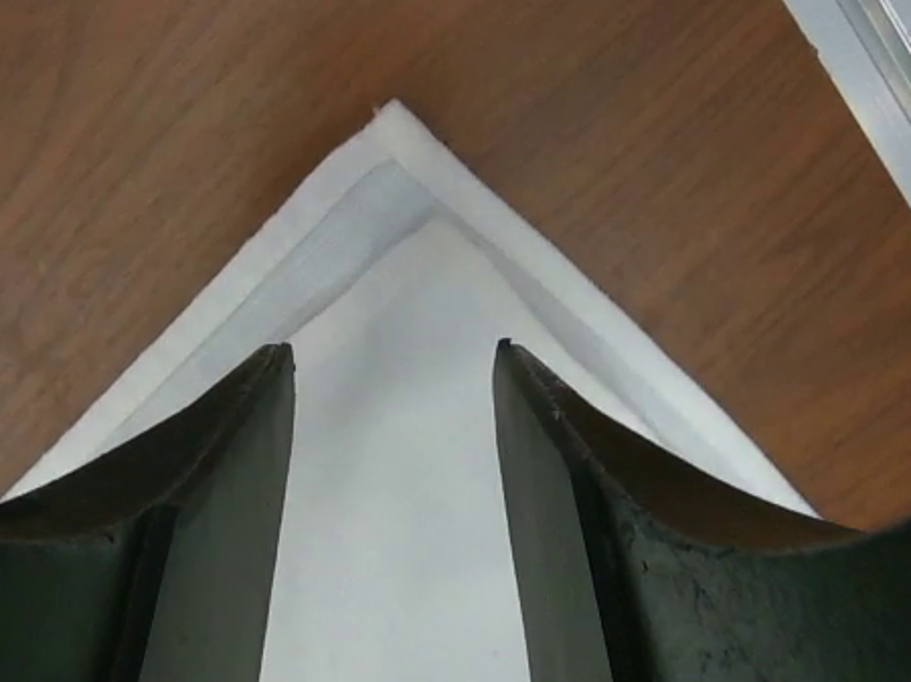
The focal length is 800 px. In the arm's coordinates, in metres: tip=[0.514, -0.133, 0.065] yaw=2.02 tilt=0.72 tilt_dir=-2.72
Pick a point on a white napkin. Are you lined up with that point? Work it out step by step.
White napkin: pixel (393, 268)
Going straight down, the gripper lands at: (388, 309)
Offset right in the picture ≈ 0.002 m
Offset up in the picture ≈ 0.010 m
Picture right, in the arm's axes = (cos(yaw), sin(yaw)) = (cos(2.02), sin(2.02)) = (-0.434, 0.901)
Picture up, in the arm's axes = (-sin(yaw), cos(yaw)) = (-0.901, -0.434)
Move = offset right × picture right + offset up × picture up = 0.002 × (-0.434, 0.901) + 0.010 × (-0.901, -0.434) = (-0.010, -0.003) m
Goal = tip + move = (0.514, -0.133) + (-0.010, -0.003) = (0.504, -0.136) m
Distance to move = √((-0.010)² + (-0.003)²) = 0.010 m
Lined up (within 0.02 m)? 0.010 < 0.02, so yes
